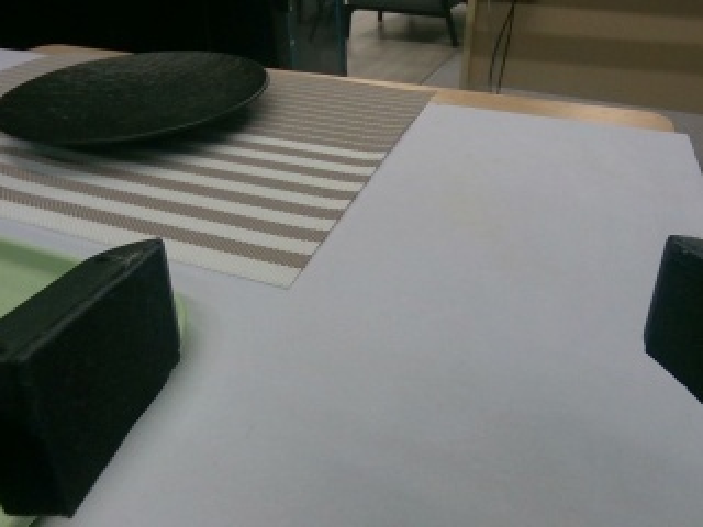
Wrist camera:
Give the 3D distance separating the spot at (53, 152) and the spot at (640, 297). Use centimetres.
Straight line: 39.3 cm.
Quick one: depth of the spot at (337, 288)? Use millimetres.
I'd estimate 231 mm.
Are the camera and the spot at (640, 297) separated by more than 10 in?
no
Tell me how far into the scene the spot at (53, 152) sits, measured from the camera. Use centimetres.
Approximately 35.9 cm.
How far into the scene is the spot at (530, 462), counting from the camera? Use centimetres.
Around 15.7 cm.
